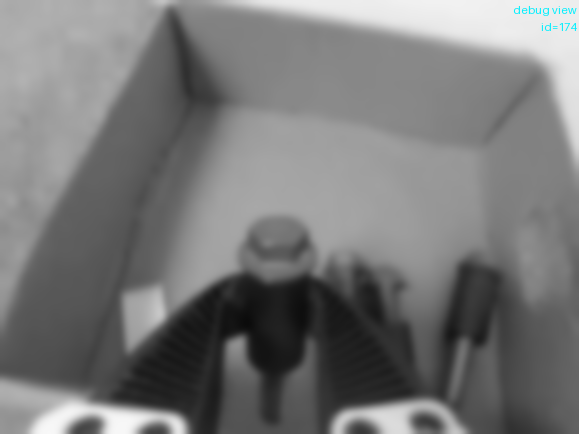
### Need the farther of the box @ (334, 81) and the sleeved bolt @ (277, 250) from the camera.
box

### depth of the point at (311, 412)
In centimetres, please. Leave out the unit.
17.7

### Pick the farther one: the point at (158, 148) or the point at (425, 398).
point at (158, 148)

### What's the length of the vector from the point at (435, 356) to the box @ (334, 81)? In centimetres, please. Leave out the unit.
15.4

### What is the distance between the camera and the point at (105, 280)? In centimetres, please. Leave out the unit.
17.7

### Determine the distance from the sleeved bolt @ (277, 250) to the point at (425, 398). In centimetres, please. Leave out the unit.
4.9

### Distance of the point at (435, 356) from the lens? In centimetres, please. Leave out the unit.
19.2

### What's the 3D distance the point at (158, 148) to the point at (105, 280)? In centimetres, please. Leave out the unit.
7.4

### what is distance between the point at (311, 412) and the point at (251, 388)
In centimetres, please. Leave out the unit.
2.8

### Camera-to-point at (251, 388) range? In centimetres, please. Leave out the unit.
17.8

